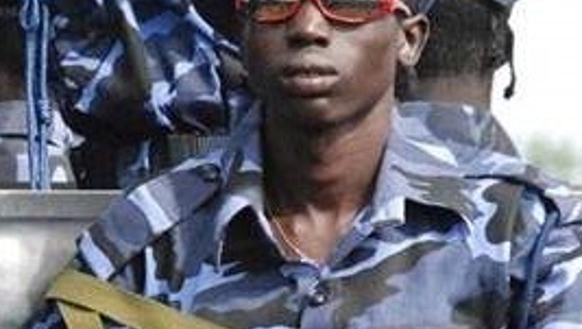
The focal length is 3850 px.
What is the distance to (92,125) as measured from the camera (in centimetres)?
755

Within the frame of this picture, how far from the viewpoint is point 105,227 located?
20.6 ft

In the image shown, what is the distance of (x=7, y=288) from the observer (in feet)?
21.1

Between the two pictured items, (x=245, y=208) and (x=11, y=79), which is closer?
(x=245, y=208)

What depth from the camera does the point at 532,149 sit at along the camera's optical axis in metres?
28.9

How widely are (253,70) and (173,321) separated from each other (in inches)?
16.8

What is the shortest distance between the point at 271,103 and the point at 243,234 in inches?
8.6

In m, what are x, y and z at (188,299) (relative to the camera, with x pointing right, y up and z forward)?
(-0.17, -0.22, 6.21)

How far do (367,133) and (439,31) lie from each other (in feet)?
5.64

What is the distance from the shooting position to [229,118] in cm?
753

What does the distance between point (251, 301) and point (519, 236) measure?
44cm

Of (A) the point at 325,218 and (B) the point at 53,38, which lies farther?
(B) the point at 53,38

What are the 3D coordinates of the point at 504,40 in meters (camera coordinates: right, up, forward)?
(0.45, 0.26, 8.14)

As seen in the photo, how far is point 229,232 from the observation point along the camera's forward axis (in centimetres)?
626

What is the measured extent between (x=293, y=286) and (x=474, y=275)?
0.29 metres

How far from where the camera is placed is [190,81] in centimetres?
743

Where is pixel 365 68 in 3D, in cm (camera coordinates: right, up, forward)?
(12, 15, 620)

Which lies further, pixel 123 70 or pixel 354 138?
pixel 123 70

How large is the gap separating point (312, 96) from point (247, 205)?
0.72 feet

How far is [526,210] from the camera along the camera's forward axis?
6.19 m

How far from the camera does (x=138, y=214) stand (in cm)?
627
